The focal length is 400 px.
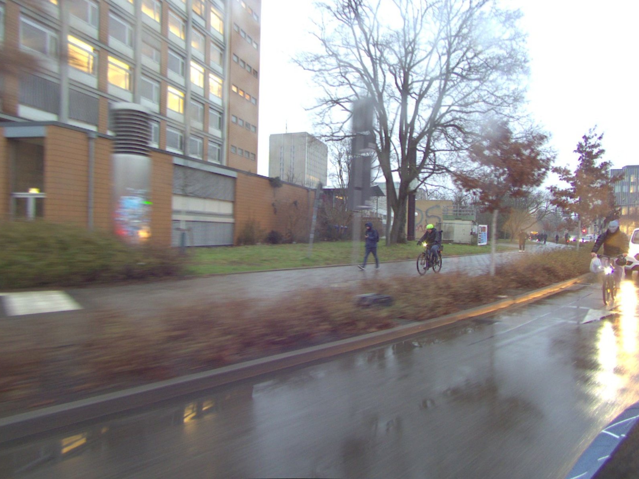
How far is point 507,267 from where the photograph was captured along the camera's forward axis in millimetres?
13227

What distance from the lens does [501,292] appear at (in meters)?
10.1

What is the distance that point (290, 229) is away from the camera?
3012 centimetres

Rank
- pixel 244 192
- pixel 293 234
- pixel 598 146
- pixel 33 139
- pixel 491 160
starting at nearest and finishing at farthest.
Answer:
pixel 491 160 → pixel 33 139 → pixel 598 146 → pixel 244 192 → pixel 293 234

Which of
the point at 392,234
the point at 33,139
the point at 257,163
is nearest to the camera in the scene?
the point at 33,139

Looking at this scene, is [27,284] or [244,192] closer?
[27,284]

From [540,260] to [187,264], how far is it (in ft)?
39.1

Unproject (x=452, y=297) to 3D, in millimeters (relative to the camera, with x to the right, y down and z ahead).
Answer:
(2644, 1117, 8127)

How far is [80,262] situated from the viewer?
331 inches

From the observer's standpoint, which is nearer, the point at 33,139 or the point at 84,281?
the point at 84,281

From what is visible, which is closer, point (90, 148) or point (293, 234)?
point (90, 148)

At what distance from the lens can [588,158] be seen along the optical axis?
19574mm

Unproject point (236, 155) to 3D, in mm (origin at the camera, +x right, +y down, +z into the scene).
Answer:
(-10378, -10017, 48702)

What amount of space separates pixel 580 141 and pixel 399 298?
670 inches

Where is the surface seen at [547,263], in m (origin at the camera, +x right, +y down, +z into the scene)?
(7.57, 0.77, 13.71)

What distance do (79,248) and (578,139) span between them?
21.3 m

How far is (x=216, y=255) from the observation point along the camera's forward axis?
1510 cm

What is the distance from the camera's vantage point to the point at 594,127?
1989 cm

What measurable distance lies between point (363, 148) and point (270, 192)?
76.6ft

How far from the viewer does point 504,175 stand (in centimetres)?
1094

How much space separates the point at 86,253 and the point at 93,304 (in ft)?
8.07

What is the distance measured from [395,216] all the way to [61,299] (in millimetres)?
20182

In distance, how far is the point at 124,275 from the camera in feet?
29.9
